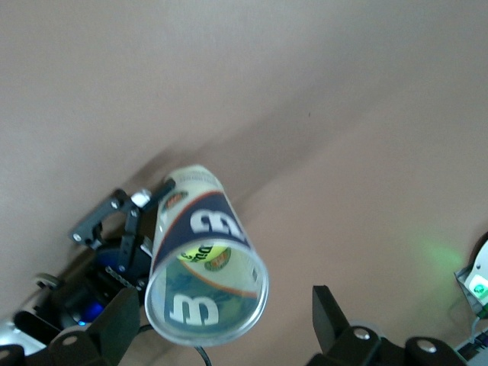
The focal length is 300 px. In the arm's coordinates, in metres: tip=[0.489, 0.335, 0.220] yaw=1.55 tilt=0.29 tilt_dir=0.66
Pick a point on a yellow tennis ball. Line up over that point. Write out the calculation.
Yellow tennis ball: pixel (204, 257)
Where the gripper would land: (201, 174)
Error right in the image ≈ -0.009 m
Error up in the image ≈ -0.018 m
Image right, in the arm's axes = (cos(yaw), sin(yaw)) = (cos(1.55), sin(1.55)) = (0.021, 1.000)
Image up, in the arm's axes = (-sin(yaw), cos(yaw)) = (-1.000, 0.021)
Move = error right · image right + error up · image up = -0.009 · (0.021, 1.000) + (-0.018) · (-1.000, 0.021) = (0.018, -0.009) m
Target = tip + move = (0.489, 0.335) + (0.018, -0.009) = (0.507, 0.326) m
Distance to move = √(0.018² + (-0.009)²) = 0.02012 m
Already lined up (within 0.02 m)? 0.02012 ≥ 0.02, so no
